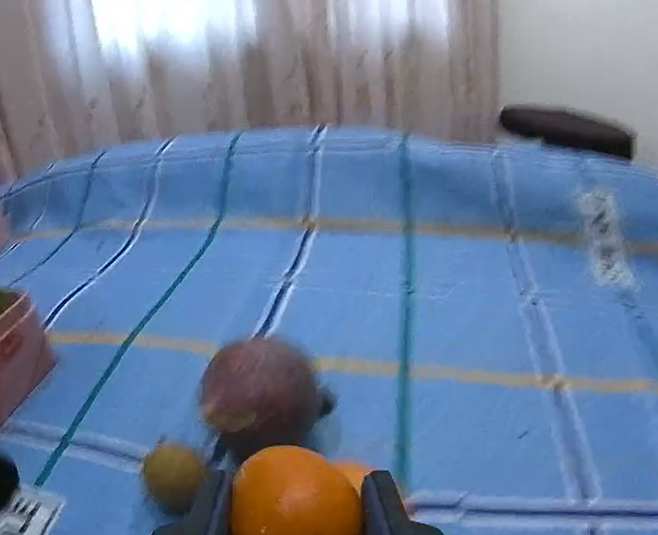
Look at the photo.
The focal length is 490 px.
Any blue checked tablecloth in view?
yep
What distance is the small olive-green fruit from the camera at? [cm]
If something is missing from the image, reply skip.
16.0 centimeters
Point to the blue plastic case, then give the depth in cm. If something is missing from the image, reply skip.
skip
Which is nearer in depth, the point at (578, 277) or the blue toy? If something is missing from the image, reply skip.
skip
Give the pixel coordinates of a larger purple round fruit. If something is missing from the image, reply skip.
(260, 396)
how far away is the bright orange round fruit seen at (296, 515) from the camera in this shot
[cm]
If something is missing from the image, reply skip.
9.5 centimeters
